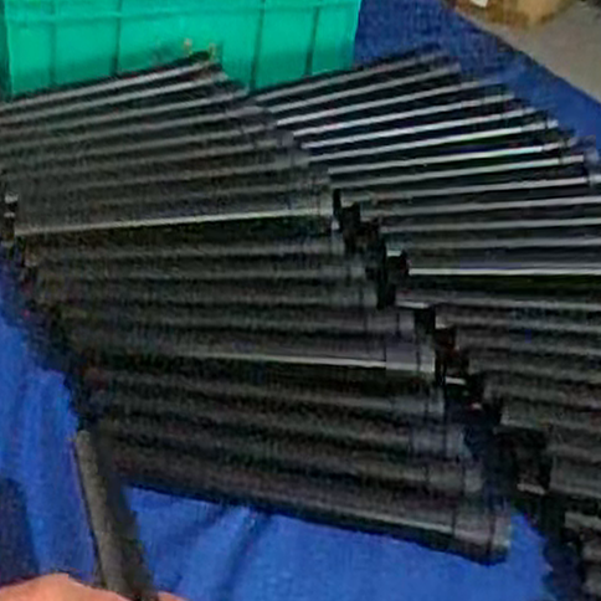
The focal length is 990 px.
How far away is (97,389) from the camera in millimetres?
650

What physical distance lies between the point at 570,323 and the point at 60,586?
0.443m

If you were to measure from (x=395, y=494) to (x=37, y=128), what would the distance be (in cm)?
48.1

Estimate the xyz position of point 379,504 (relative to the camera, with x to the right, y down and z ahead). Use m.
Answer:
(0.048, 0.125, 0.606)

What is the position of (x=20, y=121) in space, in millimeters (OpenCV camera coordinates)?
(-256, -164, 895)

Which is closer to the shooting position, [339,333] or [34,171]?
[339,333]

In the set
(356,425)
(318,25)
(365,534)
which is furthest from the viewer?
(318,25)

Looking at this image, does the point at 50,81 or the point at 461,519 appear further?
the point at 50,81

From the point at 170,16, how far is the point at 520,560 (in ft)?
1.996

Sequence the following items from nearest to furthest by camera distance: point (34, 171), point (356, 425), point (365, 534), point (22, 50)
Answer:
1. point (365, 534)
2. point (356, 425)
3. point (34, 171)
4. point (22, 50)

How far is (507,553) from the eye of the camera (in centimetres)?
58.7

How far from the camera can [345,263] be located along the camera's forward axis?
2.460 ft

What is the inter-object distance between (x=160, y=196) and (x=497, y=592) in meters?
0.404

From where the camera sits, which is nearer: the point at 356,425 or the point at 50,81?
the point at 356,425

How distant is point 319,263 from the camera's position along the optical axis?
2.465 feet

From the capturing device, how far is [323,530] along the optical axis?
59.6 centimetres

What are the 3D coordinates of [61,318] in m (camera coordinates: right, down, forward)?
(-0.173, 0.013, 0.707)

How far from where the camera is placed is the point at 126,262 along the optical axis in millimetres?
752

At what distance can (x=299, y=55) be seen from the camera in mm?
1086

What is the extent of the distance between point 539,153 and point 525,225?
0.353 feet

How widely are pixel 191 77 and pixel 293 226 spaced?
241 mm

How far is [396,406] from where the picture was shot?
2.190ft

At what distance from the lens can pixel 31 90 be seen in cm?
93.5
